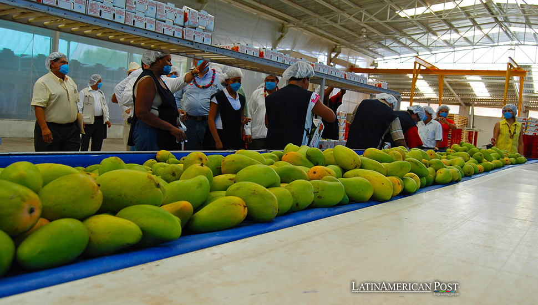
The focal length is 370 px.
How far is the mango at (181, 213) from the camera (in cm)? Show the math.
Opposite edges: (162, 205), (184, 226)
True size ≈ 7.6 cm
Size in pixels = √((184 − 162)² + (226 − 205)²) = 30 px
Distance = focal length × true size ÷ size in pixels = 370 × 7.6 ÷ 30 = 93.7 cm
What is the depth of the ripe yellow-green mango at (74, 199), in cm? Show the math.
Opposite edges: (38, 195), (102, 195)
True size ≈ 13.2 cm
Size in pixels = 102 − 38 = 64 px
Distance = focal length × true size ÷ size in pixels = 370 × 13.2 ÷ 64 = 76.3 cm
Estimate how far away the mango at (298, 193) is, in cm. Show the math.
Opposite edges: (299, 179), (299, 211)
True size ≈ 10.6 cm
Size in pixels = 211 − 179 = 32 px
Distance = focal length × true size ÷ size in pixels = 370 × 10.6 ÷ 32 = 122.6 cm
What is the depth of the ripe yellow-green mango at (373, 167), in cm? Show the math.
Opposite edges: (360, 162), (386, 169)
True size ≈ 12.4 cm
Size in pixels = √((386 − 360)² + (169 − 162)²) = 27 px
Distance = focal length × true size ÷ size in pixels = 370 × 12.4 ÷ 27 = 169.9 cm
